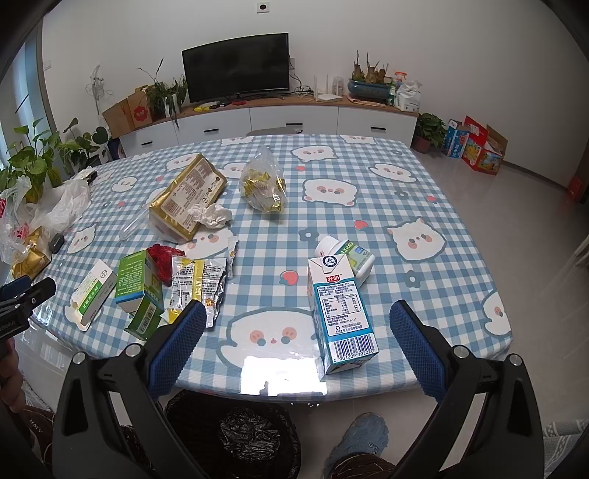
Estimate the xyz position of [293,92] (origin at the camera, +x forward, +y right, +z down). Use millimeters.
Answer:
(1367, -48, -1048)

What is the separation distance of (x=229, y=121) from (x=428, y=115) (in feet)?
4.848

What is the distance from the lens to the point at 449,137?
1498 millimetres

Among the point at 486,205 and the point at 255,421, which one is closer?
the point at 255,421

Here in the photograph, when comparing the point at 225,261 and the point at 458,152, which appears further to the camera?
the point at 458,152

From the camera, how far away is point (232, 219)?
0.361m

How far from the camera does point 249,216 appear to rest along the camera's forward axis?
0.367m

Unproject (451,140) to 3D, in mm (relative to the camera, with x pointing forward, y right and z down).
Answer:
(1490, 1290, -854)

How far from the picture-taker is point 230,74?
1.174m

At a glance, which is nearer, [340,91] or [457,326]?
[457,326]

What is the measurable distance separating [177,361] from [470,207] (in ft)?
5.294

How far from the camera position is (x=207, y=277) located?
10.48 inches

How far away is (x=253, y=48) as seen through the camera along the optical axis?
104.3 centimetres

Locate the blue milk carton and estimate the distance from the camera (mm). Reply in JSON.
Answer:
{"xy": [339, 314], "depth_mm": 187}

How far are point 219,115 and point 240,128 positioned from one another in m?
0.174

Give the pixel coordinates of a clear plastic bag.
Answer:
(263, 184)

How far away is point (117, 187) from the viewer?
18.06 inches

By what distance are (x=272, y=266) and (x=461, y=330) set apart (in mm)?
272

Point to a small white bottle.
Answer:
(352, 256)

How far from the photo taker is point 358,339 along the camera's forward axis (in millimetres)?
172
